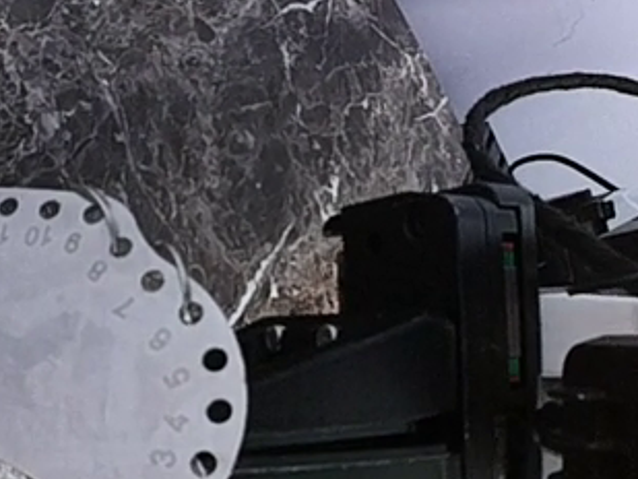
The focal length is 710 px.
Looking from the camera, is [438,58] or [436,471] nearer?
[436,471]

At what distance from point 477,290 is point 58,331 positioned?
3.15 inches

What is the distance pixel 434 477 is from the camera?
12.9 cm

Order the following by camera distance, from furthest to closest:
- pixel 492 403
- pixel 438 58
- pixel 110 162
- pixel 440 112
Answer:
1. pixel 438 58
2. pixel 440 112
3. pixel 110 162
4. pixel 492 403

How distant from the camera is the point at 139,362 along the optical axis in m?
0.118

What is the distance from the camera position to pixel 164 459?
0.111 meters

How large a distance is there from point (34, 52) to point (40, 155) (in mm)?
49

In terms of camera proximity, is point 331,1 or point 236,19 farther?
point 331,1

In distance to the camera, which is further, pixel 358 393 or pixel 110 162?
pixel 110 162

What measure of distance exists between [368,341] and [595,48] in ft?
2.055

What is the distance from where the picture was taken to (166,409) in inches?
4.51

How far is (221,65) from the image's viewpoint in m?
0.399

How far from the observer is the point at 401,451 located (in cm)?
12.8

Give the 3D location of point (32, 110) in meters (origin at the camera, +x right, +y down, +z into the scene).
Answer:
(-0.122, -0.055, 0.282)

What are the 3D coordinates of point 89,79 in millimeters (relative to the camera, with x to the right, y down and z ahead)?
(-107, -75, 314)

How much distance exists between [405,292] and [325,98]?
35.2 centimetres

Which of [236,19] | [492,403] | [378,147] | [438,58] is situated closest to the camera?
[492,403]

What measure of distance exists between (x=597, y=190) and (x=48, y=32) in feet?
2.065

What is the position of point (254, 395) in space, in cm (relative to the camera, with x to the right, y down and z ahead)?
(-1.1, 2.7, 12.2)

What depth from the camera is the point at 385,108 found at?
1.825ft

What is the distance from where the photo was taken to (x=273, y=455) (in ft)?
0.402

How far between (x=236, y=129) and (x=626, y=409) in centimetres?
32.5

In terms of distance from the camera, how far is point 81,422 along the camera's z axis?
11.4 cm
